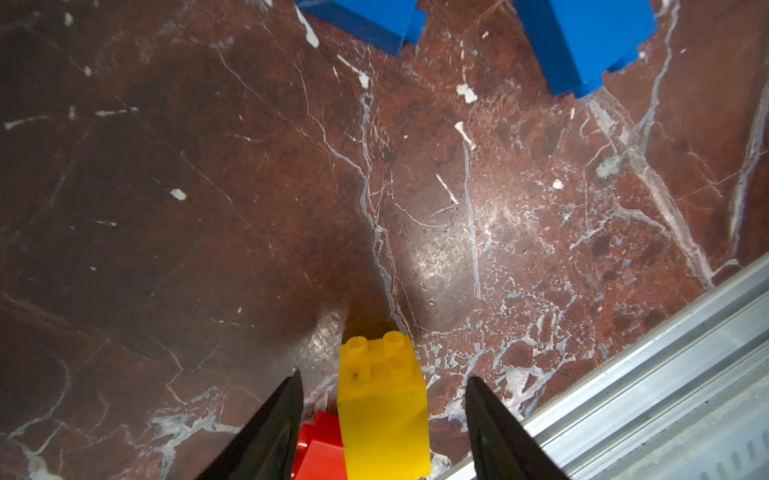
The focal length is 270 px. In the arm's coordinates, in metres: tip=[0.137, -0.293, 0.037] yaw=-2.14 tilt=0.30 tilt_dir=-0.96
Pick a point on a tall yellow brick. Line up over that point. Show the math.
Tall yellow brick: at (383, 407)
Where the gripper would land: (380, 390)
Offset right in the picture ≈ 0.001 m
Offset up in the picture ≈ -0.005 m
Picture right, in the arm's axes = (cos(yaw), sin(yaw)) = (cos(-2.14), sin(-2.14)) = (-0.539, -0.842)
Picture up, in the arm's axes = (-sin(yaw), cos(yaw)) = (0.842, -0.539)
Move = offset right × picture right + offset up × picture up = 0.001 × (-0.539, -0.842) + (-0.005) × (0.842, -0.539) = (-0.005, 0.002) m
New position = tip + move = (0.137, -0.293) + (-0.005, 0.002) = (0.132, -0.291) m
Distance to move = √((-0.005)² + 0.002²) = 0.005 m
Lined up already (within 0.02 m)? 0.005 < 0.02, so yes
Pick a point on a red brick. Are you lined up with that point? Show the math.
Red brick: at (321, 451)
Where the gripper would land: (380, 390)
Offset right in the picture ≈ -0.023 m
Offset up in the picture ≈ -0.038 m
Picture right, in the arm's axes = (cos(yaw), sin(yaw)) = (cos(-2.14), sin(-2.14)) = (-0.539, -0.842)
Picture up, in the arm's axes = (-sin(yaw), cos(yaw)) = (0.842, -0.539)
Move = offset right × picture right + offset up × picture up = -0.023 × (-0.539, -0.842) + (-0.038) × (0.842, -0.539) = (-0.020, 0.040) m
New position = tip + move = (0.137, -0.293) + (-0.020, 0.040) = (0.117, -0.253) m
Distance to move = √((-0.020)² + 0.040²) = 0.045 m
Lined up (within 0.02 m)? 0.045 ≥ 0.02, so no
